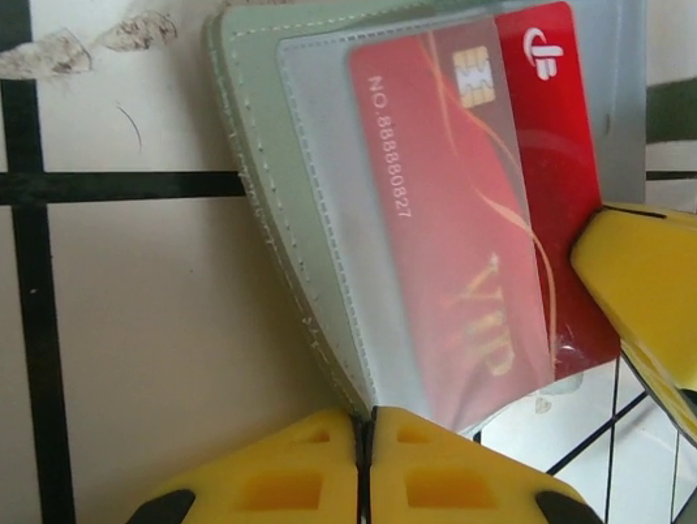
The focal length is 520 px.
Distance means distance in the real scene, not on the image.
Judging from the image, how far is the point at (671,347) from the point at (86,454)?
I'd say 107 millimetres.

Estimate the distance from the camera to the point at (168,145).
Approximately 75 millimetres.

Which object lies further away from the lens, the point at (279,357) or the point at (4,387)?
It would be the point at (279,357).

ok so the point at (176,415) and the point at (671,347), which one is further away from the camera in this shot
I think the point at (671,347).

Please tell me the depth of the point at (429,306) as seen from the camera.
About 100 millimetres.

Is the gap between the camera and the point at (86,454) smaller than 200 millimetres?
yes

